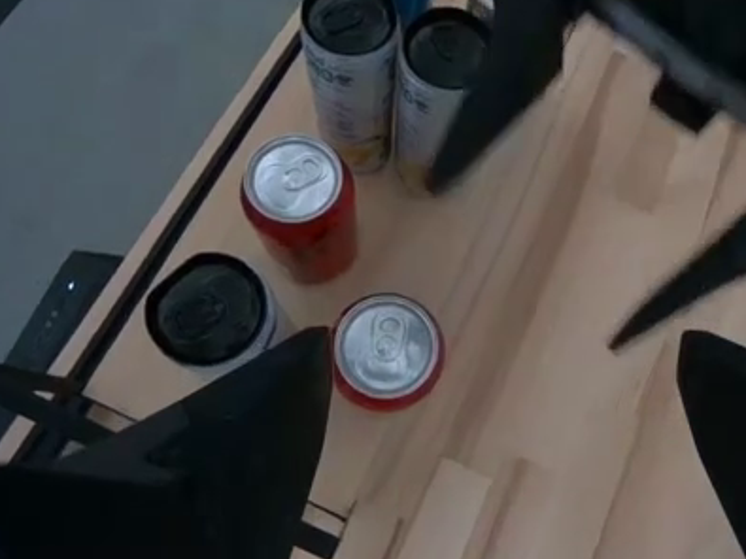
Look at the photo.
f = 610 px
Input: If you push the red can seen at x=384, y=350 sideways from its left side, as seen from the camera, does it move away from the gripper or toward the gripper?
Output: Toward the gripper.
Input: After swapping the red can seen at x=384, y=350 with the black-topped can seen at x=212, y=312, is the red can seen at x=384, y=350 on the left or right side of the black-topped can seen at x=212, y=312, as seen by the camera?
Output: Left.
